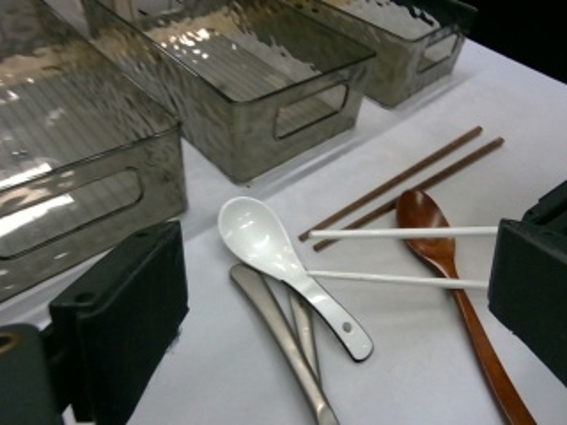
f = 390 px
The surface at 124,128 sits 32.9 cm from the camera.
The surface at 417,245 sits 27.2 cm from the camera.
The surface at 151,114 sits 27.1 cm from the camera.
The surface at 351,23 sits 39.0 cm from the camera.
